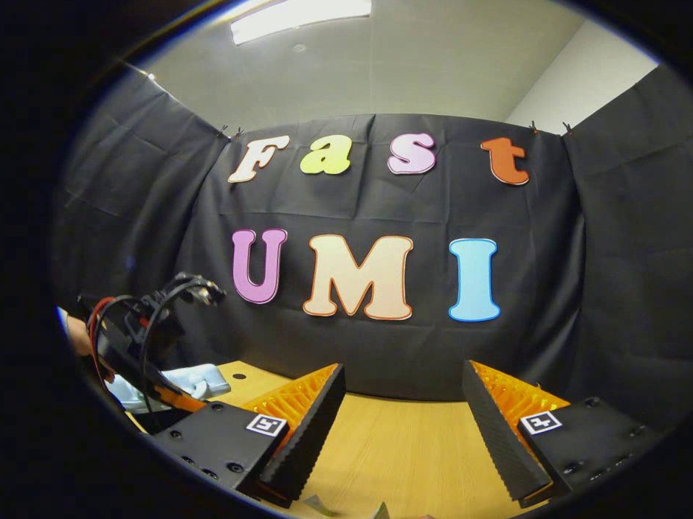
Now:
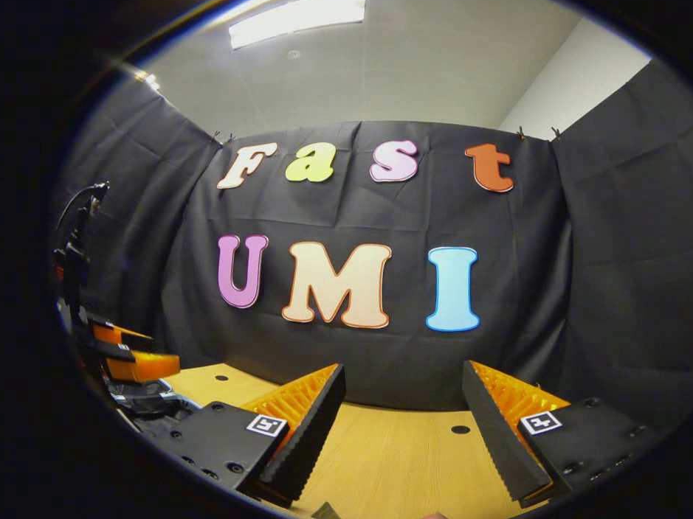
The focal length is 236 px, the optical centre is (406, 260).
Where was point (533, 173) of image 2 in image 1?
[547, 167]
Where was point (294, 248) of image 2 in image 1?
[313, 241]
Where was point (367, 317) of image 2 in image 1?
[390, 309]
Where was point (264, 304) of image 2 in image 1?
[284, 299]
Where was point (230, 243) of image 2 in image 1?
[246, 238]
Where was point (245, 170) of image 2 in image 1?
[257, 163]
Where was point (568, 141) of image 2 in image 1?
[579, 137]
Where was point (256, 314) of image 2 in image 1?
[275, 309]
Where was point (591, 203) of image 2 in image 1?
[603, 197]
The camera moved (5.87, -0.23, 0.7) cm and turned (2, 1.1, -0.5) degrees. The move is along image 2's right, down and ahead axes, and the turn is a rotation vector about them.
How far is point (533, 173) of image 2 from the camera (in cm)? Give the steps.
In image 1: (547, 167)
Lens distortion: too large to triangulate
Depth ≈ 85.6 cm
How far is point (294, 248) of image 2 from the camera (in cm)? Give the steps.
In image 1: (313, 241)
Lens distortion: too large to triangulate
Depth ≈ 77.4 cm
